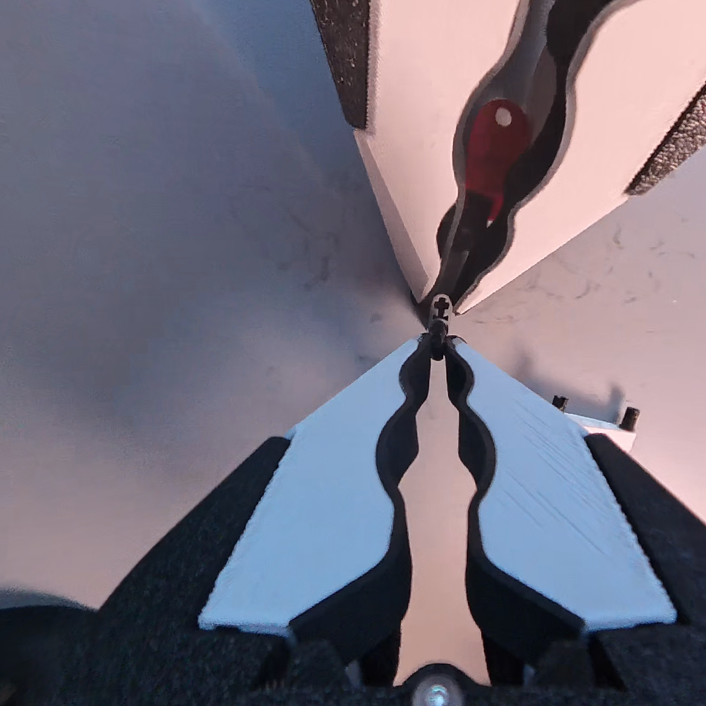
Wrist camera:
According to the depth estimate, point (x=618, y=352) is 16.1 cm from the camera.
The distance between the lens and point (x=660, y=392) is 16.2 cm.
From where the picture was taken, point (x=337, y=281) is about 16.5 cm away.
